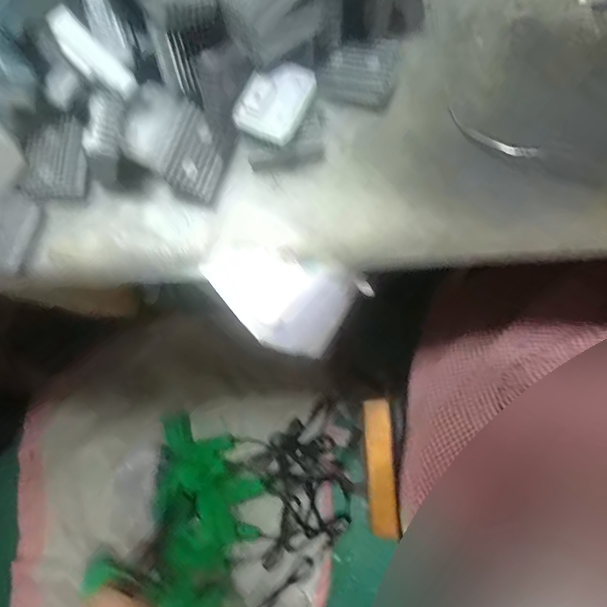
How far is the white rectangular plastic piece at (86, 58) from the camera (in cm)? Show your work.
Edges: (47, 14), (130, 96)
True size ≈ 6.0 cm
Size in pixels = sqrt((130 - 47)^2 + (96 - 14)^2) = 117 px
Focal length ≈ 420 px
Distance from the camera = focal length * true size / size in pixels = 420 * 6.0 / 117 = 21.5 cm
